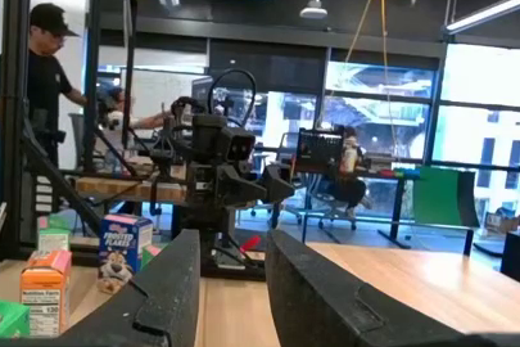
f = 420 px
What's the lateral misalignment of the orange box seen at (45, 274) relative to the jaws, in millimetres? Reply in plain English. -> The off-center distance of the orange box from the gripper centerline is 166 mm left.
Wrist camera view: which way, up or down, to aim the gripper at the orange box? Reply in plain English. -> In the wrist camera frame, the gripper points at the orange box by going down.
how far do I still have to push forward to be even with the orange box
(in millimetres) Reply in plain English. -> Moving straight along its axis, the tool tip reaches the level of the orange box after 259 mm.
